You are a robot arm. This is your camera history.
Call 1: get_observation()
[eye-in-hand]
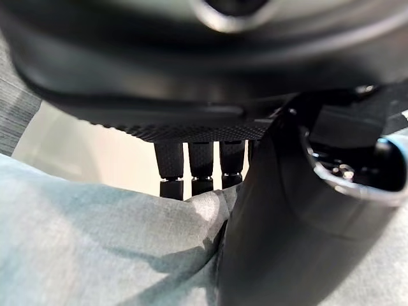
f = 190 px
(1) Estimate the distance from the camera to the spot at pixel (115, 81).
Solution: 5.8 cm
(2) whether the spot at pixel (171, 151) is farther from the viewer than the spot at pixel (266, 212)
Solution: yes
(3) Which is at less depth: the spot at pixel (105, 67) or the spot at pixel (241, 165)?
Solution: the spot at pixel (105, 67)
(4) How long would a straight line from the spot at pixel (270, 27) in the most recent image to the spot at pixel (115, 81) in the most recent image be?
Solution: 4.5 cm
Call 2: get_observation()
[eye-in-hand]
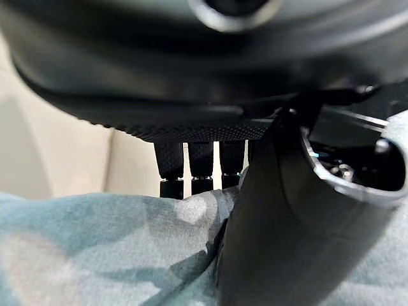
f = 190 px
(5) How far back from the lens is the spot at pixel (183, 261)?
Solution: 9.4 cm
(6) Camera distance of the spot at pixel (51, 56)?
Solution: 5.3 cm
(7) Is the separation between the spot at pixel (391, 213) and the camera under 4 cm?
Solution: no
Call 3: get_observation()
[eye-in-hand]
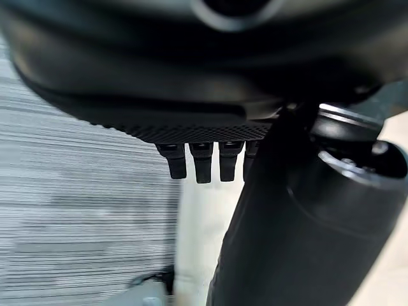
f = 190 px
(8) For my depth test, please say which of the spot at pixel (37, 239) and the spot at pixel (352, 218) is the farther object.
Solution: the spot at pixel (37, 239)
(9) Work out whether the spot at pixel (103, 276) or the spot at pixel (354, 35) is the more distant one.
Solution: the spot at pixel (103, 276)
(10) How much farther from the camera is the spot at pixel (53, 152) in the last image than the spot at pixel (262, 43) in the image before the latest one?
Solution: 51.2 cm
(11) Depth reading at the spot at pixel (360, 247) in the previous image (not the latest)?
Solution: 6.9 cm
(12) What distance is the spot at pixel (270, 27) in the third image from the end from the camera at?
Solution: 4.5 cm
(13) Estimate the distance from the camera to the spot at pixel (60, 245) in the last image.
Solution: 53.0 cm
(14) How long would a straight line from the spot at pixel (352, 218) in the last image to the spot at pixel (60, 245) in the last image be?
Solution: 69.6 cm
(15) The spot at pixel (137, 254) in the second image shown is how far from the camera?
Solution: 9.4 cm
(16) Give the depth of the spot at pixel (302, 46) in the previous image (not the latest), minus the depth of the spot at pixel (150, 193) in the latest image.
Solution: -57.3 cm
